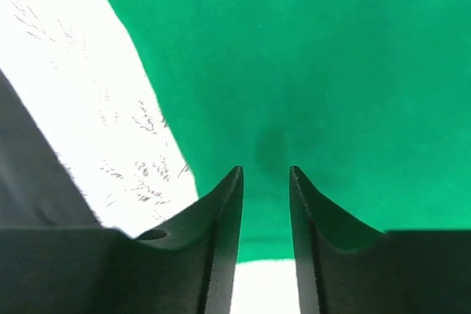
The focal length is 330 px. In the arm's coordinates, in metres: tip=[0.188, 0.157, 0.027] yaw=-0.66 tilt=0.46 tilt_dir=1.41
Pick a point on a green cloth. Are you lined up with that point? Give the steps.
Green cloth: pixel (362, 55)
Where the gripper would land: (273, 153)
Offset right in the picture ~ 0.036 m
Offset up in the picture ~ 0.051 m
Picture right, in the arm's axes = (cos(yaw), sin(yaw)) = (cos(-0.66), sin(-0.66)) = (0.790, -0.613)
Picture up, in the arm's axes = (-sin(yaw), cos(yaw)) = (0.613, 0.790)
Move = offset right * picture right + offset up * picture up = 0.036 * (0.790, -0.613) + 0.051 * (0.613, 0.790) = (0.060, 0.018) m
Target = tip + move = (0.188, 0.157) + (0.060, 0.018) = (0.248, 0.175) m
Distance to move = sqrt(0.060**2 + 0.018**2) = 0.063 m
Lined up (within 0.02 m)? 0.063 >= 0.02, so no
